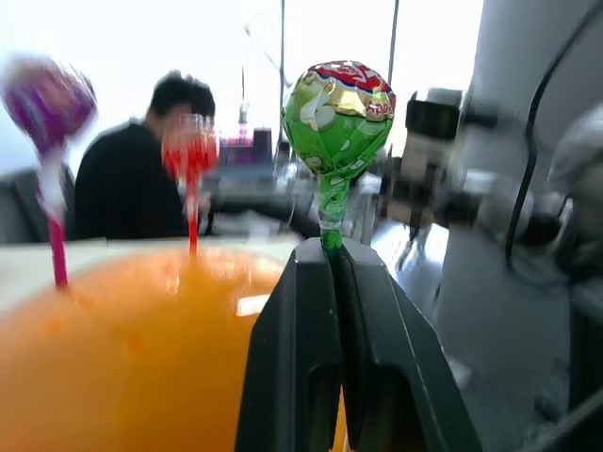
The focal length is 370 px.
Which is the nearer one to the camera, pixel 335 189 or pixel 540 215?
pixel 335 189

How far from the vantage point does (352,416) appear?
66mm

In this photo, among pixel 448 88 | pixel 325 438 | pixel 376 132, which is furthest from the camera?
pixel 448 88

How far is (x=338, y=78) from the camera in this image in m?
0.087

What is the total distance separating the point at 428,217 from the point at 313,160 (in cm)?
26.7

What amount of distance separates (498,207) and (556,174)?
5.2 centimetres

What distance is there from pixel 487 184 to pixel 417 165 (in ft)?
0.291

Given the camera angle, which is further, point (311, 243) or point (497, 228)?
point (497, 228)

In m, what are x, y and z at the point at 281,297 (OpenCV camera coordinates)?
(-0.004, 0.013, 0.071)

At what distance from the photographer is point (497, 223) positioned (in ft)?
1.119

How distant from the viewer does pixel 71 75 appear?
5.31 inches

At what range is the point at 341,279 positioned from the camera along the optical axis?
80mm

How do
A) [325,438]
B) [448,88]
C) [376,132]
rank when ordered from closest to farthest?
[325,438] → [376,132] → [448,88]

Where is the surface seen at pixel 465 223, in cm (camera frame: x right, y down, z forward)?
(15.8, -0.4, 35.5)

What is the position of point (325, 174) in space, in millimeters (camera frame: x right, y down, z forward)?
(6, -13, 91)

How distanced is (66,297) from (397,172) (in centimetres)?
26.3

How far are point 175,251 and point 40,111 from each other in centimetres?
7.5

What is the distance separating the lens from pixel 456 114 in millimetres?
283

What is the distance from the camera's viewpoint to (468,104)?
28.9cm

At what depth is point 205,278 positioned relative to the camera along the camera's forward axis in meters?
0.148

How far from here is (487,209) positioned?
1.124 ft

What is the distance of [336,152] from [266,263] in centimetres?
9.3

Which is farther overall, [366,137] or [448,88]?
[448,88]
